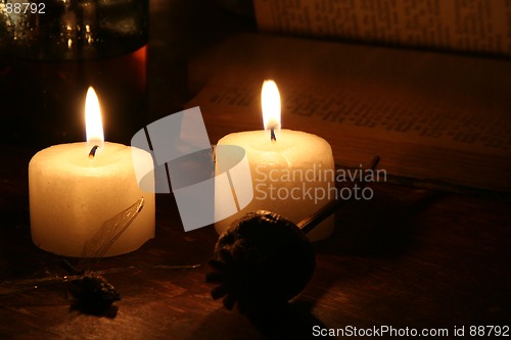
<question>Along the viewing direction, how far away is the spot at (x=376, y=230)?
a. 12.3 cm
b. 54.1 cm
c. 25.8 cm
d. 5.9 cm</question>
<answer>b</answer>
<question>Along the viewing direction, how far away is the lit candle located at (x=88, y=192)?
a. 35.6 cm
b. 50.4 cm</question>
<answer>b</answer>
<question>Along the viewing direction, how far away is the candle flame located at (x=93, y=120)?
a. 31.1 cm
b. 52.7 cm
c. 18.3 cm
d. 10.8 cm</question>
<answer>b</answer>
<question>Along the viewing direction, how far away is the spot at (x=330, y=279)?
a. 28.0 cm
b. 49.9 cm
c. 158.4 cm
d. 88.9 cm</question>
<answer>b</answer>
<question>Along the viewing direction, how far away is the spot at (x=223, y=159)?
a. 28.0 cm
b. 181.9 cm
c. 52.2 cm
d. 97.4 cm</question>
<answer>c</answer>
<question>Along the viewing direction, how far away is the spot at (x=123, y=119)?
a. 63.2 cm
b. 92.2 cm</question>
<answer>a</answer>
